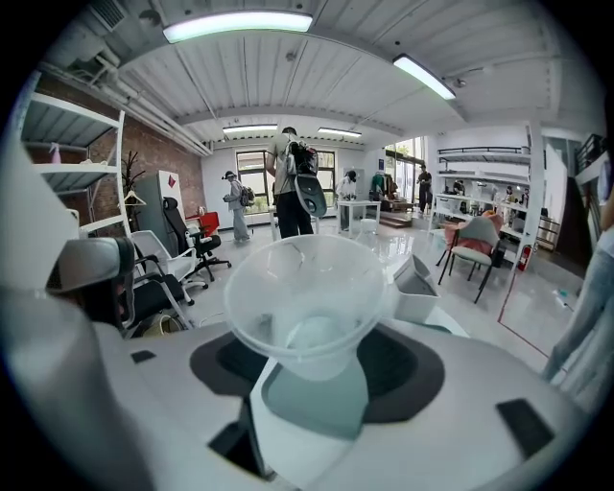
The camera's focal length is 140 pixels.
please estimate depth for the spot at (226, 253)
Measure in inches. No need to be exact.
99 inches.
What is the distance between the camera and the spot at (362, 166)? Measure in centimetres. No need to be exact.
514 centimetres.
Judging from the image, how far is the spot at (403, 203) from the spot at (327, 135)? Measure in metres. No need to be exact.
3.61 metres.
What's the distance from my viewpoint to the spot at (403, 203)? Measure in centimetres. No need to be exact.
478 centimetres.
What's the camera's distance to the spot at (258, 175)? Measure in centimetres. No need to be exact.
446 centimetres.
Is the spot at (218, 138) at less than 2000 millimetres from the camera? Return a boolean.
False
